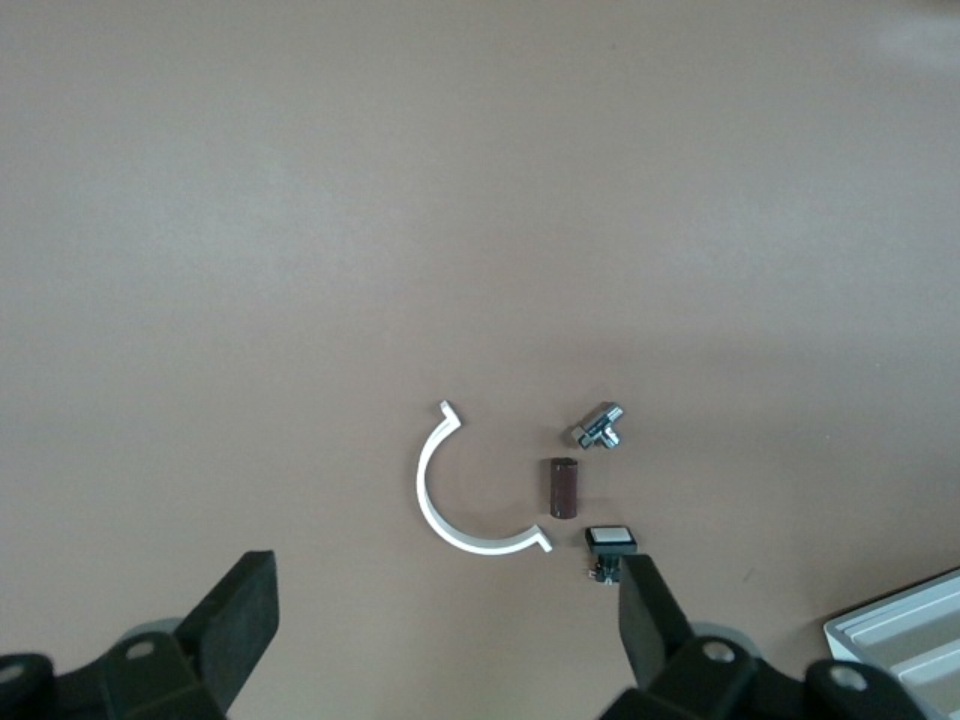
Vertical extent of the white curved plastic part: 20 millimetres
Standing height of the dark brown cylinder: 24 millimetres
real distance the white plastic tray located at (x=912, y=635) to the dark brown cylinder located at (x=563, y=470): 465 millimetres
